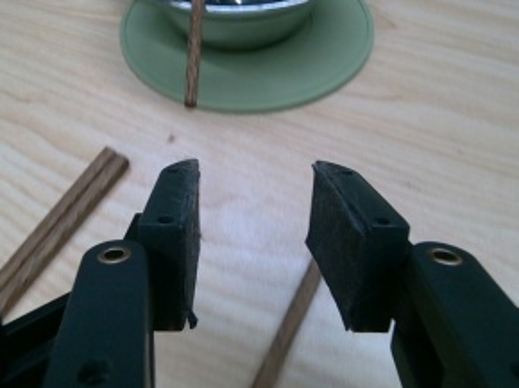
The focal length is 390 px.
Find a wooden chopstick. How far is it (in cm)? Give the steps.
Pixel: (65, 217)
Edges: (41, 223), (63, 242)
Span in the image = sqrt((63 - 41)**2 + (242 - 223)**2) = 29 px
Real span ~ 1.3 cm
Distance = focal length * real span / span in the image = 390 * 1.3 / 29 = 17.5 cm
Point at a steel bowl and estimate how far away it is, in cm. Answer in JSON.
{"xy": [269, 16], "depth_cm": 19.4}
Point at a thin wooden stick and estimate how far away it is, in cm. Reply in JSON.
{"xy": [269, 372], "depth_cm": 14.0}
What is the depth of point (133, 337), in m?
0.052
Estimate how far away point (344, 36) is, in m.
0.236
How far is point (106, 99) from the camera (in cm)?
22.0
